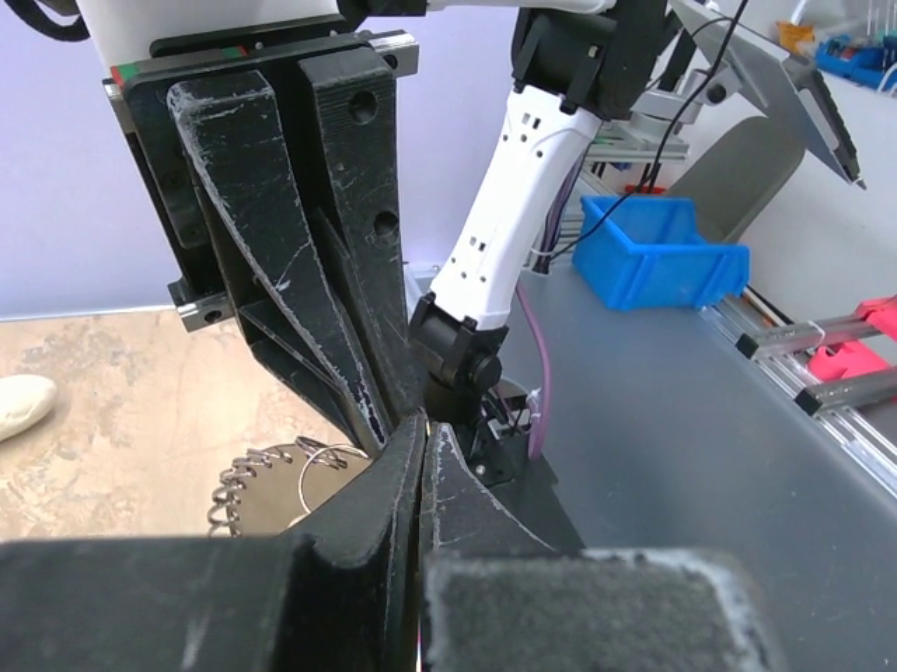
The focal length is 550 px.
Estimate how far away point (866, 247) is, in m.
2.042
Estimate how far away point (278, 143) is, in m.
0.129
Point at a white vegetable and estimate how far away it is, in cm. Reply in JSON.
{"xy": [25, 395], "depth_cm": 47.6}
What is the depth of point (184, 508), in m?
0.465
